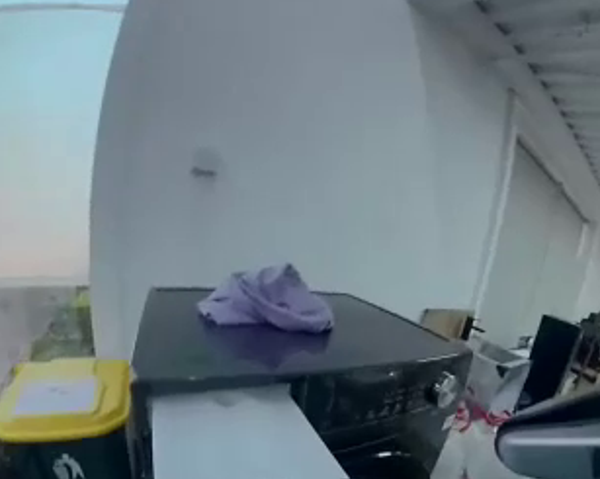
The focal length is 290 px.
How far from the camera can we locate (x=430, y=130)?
1573 mm

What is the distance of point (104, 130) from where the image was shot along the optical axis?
0.89 metres

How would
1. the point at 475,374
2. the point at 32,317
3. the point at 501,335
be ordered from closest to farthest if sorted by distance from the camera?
the point at 32,317
the point at 475,374
the point at 501,335

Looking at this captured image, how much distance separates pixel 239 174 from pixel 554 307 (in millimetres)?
4654

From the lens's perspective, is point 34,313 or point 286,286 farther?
point 34,313

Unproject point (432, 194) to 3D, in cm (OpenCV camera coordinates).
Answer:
(72.8, -27.7, 162.0)

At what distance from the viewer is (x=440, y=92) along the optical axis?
1.60m

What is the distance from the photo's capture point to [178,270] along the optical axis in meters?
1.02

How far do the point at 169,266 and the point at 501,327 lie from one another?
3.10 metres

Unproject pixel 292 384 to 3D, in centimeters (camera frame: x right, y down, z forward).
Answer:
(-1.0, 17.5, 32.9)

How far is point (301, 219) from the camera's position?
1244 mm

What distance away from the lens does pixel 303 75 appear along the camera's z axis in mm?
1205

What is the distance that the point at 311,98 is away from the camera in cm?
123.0

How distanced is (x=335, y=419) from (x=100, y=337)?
0.93 m

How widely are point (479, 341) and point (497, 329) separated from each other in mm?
1058

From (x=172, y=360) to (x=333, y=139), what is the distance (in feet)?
3.81

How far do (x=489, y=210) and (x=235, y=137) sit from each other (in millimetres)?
1781

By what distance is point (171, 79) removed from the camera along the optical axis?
979 mm

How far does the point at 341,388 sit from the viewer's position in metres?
0.34

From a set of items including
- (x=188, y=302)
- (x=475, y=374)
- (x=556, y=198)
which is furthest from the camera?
(x=556, y=198)

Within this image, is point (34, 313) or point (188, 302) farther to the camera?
point (34, 313)

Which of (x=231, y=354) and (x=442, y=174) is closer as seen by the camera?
(x=231, y=354)

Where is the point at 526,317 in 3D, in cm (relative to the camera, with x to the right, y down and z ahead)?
(273.4, 75.7, 293.9)
